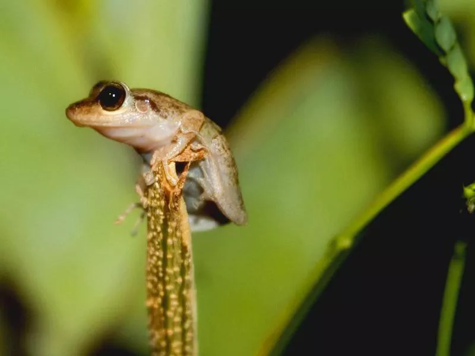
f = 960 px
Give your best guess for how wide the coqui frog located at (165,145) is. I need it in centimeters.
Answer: It's about 1.5 cm across.
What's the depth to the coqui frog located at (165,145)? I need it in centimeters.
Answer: Maybe 13.9 cm.
